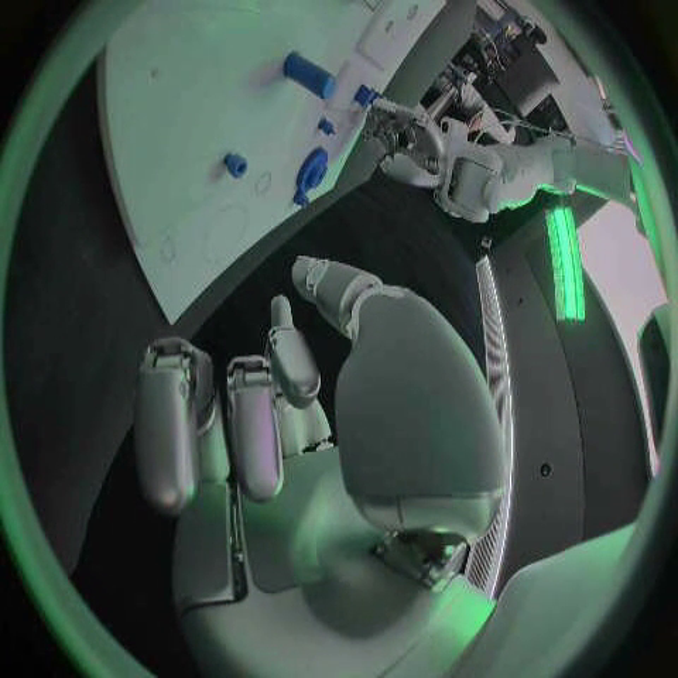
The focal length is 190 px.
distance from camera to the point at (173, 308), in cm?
16 centimetres
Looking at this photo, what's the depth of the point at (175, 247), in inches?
5 inches
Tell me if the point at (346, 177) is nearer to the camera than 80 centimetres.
yes
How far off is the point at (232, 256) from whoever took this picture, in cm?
22 centimetres
